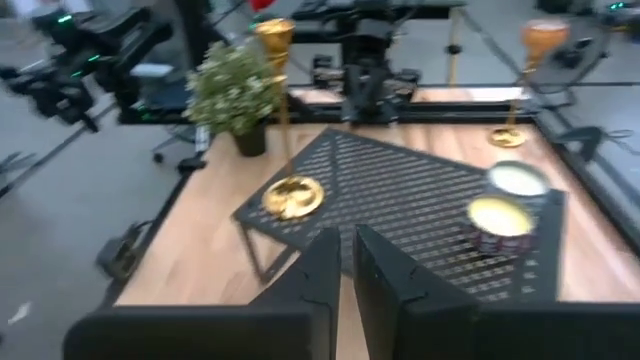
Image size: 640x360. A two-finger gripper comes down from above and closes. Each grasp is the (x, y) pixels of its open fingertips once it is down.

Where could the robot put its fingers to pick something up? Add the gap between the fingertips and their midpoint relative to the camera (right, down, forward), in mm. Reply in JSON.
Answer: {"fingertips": [[455, 202], [545, 230]], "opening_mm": 87, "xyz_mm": [189, 35, 336]}

